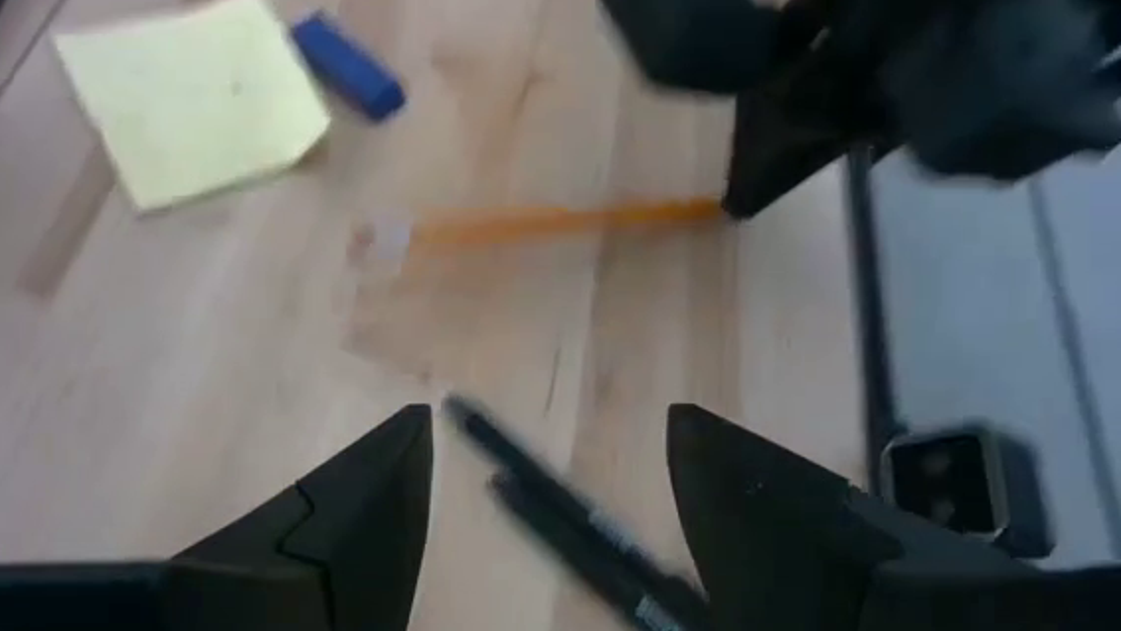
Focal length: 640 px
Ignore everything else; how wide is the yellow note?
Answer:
7.5 centimetres
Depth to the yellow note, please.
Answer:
23.3 centimetres
